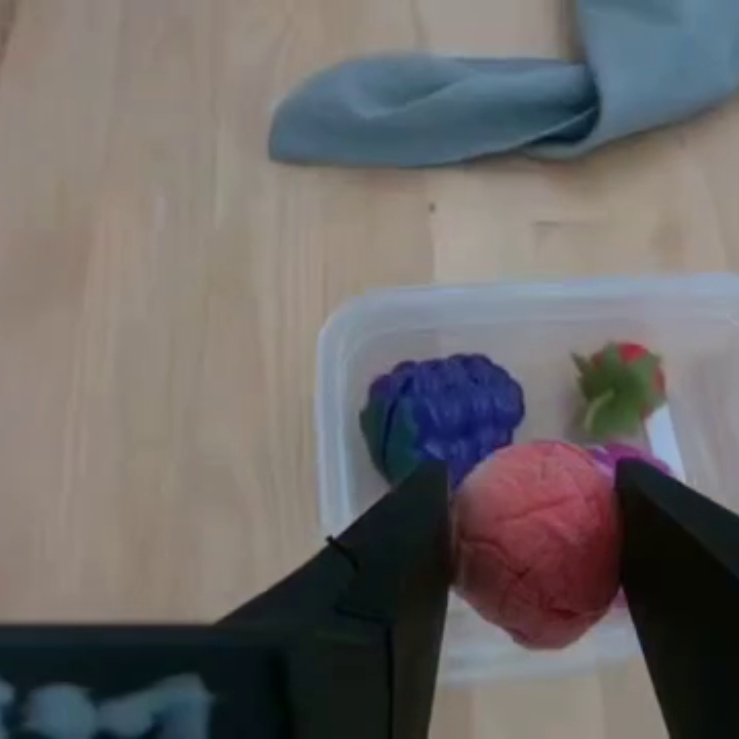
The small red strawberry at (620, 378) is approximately 1.2 in in width.
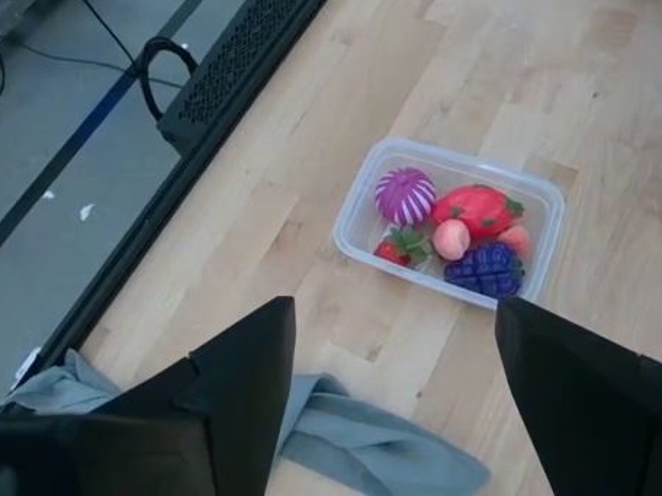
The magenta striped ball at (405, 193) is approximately 2.1 in in width.
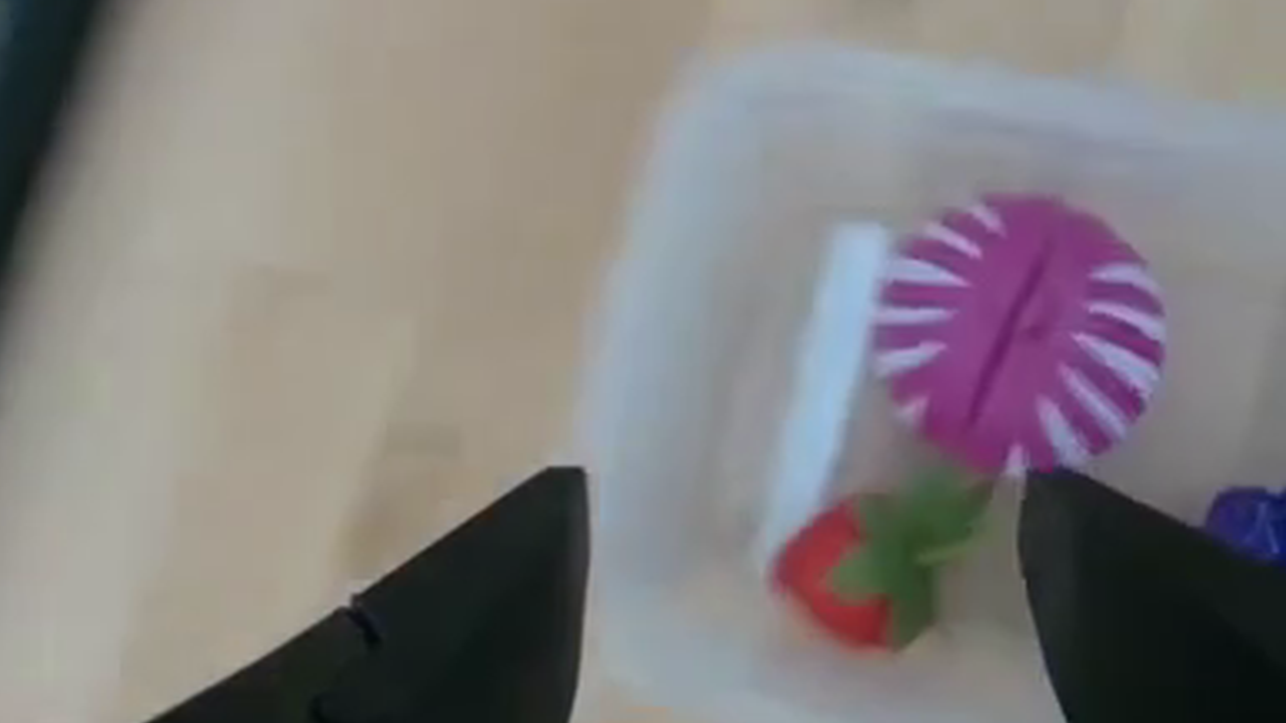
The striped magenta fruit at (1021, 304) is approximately 2.1 in in width.
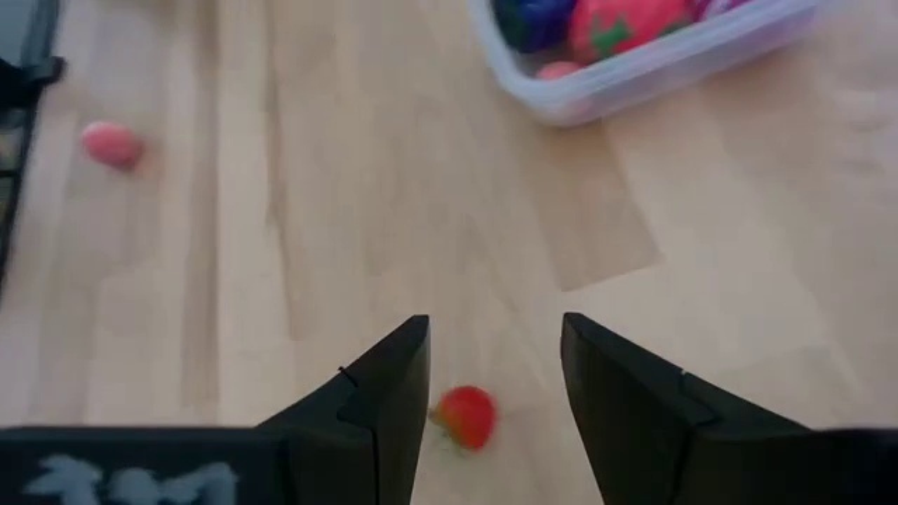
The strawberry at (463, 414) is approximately 1.0 in in width.
